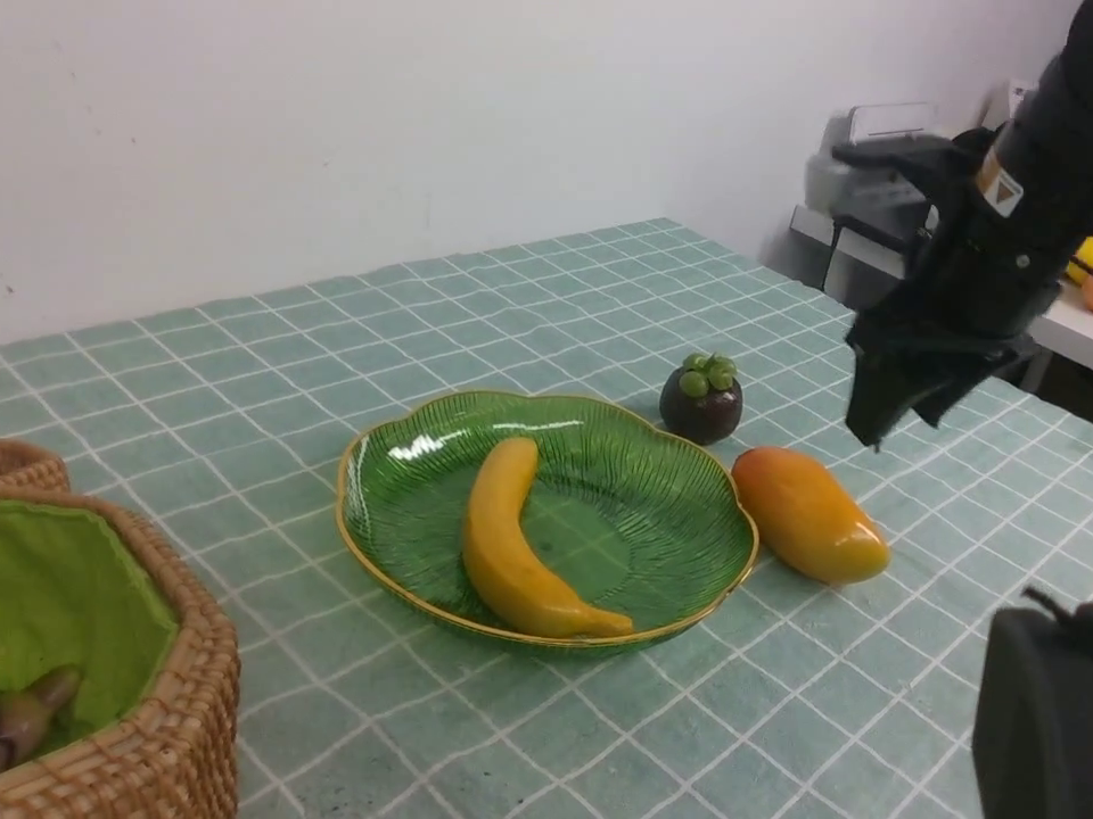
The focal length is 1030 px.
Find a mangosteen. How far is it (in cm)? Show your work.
Location: (698, 396)
Edge pixels: (659, 398), (741, 398)
Apparent size = 741 - 659 = 82 px
Physical size ≈ 6.5 cm
Distance from the camera = focal length · physical size / apparent size = 1030 · 6.5 / 82 = 81.6 cm
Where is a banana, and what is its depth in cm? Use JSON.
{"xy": [531, 598], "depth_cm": 56.1}
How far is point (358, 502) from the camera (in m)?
0.631
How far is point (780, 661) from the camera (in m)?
0.627
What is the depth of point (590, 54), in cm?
107.7
